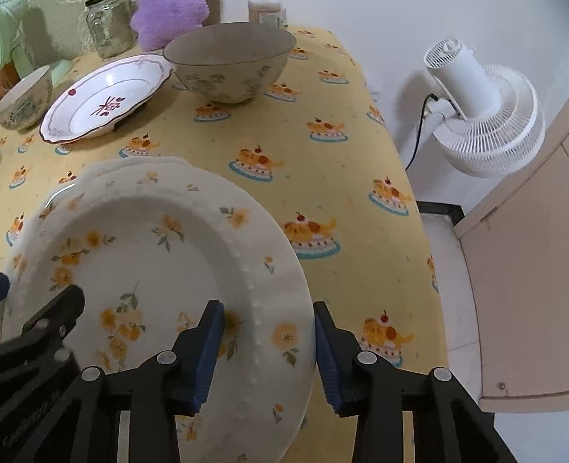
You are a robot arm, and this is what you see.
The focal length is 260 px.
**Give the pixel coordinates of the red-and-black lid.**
No red-and-black lid in view, so I can't say.

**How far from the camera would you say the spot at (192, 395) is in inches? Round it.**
That's 2 in.

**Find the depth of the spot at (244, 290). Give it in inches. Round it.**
The camera is 4 in from the spot at (244, 290).

